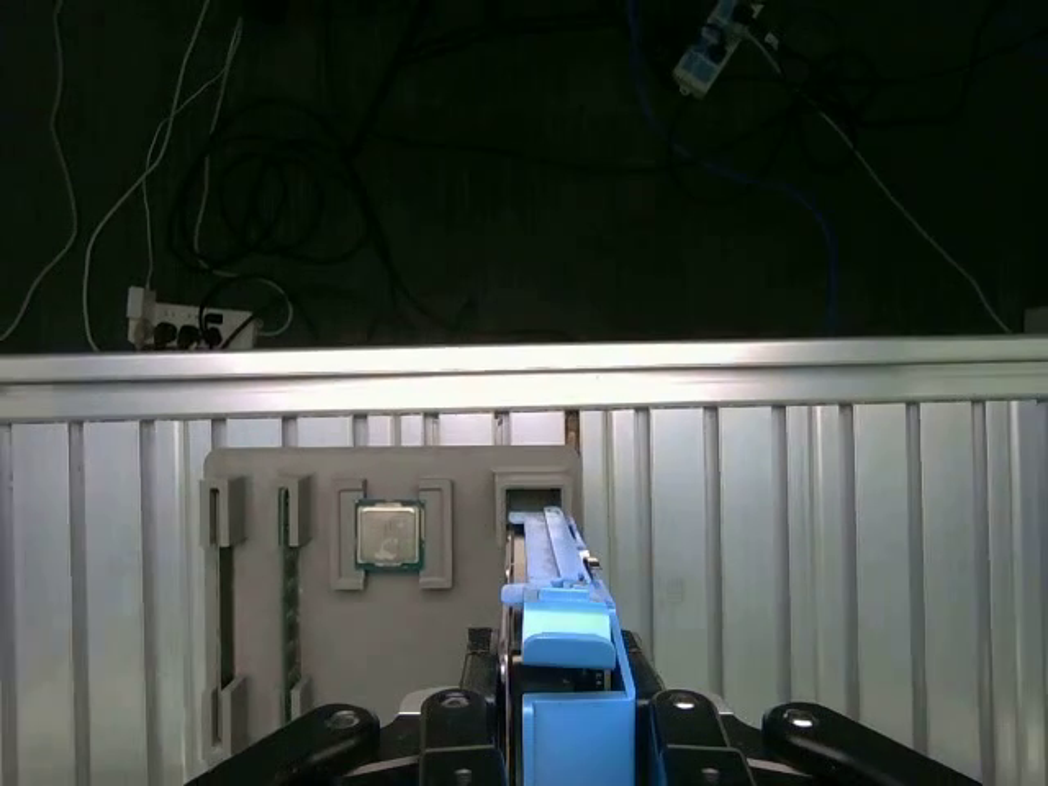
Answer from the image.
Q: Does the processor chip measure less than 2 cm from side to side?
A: no
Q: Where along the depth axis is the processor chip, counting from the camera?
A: The processor chip has a depth from the camera of 34.4 cm.
